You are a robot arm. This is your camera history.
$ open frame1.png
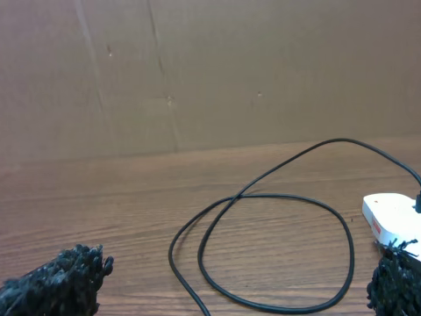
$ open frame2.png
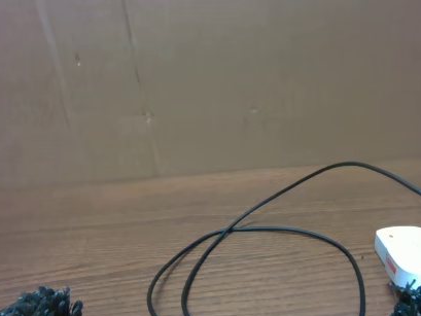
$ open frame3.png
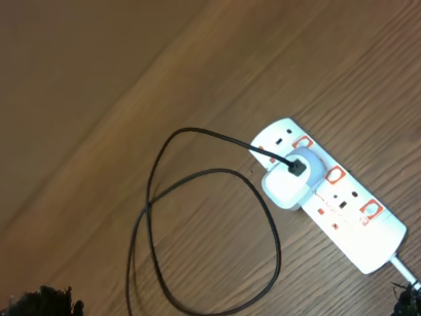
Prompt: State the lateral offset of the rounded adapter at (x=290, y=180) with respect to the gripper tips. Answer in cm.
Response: right: 6.0 cm

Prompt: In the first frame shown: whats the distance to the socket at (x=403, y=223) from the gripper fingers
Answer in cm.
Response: 25.8 cm

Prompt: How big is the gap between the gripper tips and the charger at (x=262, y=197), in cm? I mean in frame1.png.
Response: 35.9 cm

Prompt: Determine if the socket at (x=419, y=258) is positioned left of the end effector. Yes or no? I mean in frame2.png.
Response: no

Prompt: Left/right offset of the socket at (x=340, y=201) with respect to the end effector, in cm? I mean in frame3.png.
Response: right: 11.5 cm

